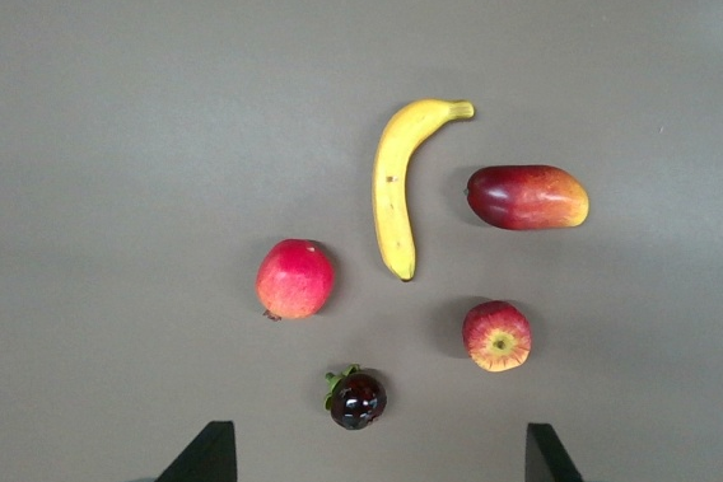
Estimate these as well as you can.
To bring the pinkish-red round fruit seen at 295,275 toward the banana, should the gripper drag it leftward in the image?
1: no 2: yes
1
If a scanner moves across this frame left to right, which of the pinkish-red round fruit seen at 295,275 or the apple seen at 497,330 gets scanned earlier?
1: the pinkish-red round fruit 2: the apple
1
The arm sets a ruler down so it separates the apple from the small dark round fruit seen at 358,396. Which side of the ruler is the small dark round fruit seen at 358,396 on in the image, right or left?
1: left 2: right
1
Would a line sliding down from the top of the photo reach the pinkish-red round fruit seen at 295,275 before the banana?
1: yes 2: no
2
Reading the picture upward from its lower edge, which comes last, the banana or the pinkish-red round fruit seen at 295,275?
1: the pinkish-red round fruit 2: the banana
2
